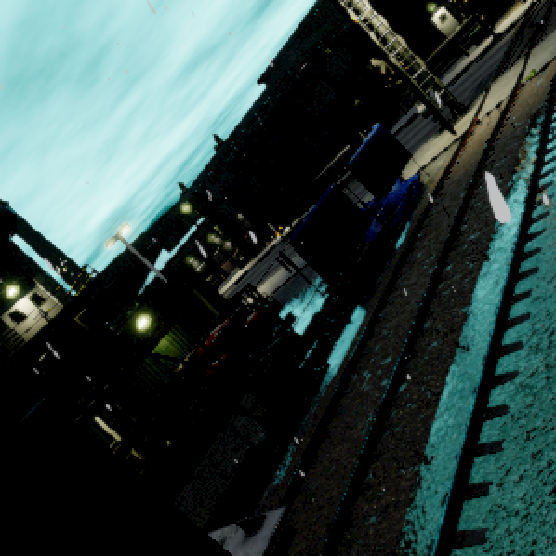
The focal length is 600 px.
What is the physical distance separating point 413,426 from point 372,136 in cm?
1695

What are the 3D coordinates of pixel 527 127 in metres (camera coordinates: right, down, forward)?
(7.84, -4.57, 20.80)

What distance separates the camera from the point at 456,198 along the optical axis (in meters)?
20.3

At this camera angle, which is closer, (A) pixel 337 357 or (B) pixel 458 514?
(B) pixel 458 514

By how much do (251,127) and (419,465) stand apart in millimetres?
54933

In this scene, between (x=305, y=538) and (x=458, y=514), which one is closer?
(x=458, y=514)

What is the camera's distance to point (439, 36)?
64241 millimetres

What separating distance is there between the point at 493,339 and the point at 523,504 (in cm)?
378

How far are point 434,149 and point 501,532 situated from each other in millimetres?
25711

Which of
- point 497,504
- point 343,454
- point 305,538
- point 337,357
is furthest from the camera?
point 337,357

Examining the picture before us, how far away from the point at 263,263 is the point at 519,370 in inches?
1995

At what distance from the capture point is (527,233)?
524 inches

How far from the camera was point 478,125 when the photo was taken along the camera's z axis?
1053 inches

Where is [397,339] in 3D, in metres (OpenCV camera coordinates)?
(2.79, 1.55, 14.39)

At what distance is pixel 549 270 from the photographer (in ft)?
37.2

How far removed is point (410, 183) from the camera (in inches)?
1115

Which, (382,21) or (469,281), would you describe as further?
(382,21)

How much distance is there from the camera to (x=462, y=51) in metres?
55.9

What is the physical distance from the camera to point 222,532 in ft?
29.6

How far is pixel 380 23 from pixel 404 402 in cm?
2351

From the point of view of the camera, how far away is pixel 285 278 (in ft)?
122

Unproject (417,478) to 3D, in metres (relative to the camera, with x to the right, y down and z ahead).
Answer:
(2.19, 3.20, 9.26)

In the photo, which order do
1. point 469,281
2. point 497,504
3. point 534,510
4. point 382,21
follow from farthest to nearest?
point 382,21 → point 469,281 → point 497,504 → point 534,510
